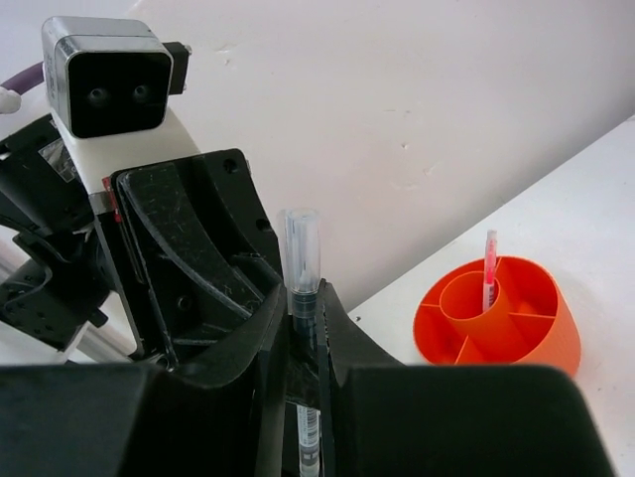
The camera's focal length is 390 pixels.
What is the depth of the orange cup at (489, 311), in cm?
37.5
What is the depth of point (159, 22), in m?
0.518
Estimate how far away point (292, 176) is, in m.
0.618
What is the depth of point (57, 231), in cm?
22.7
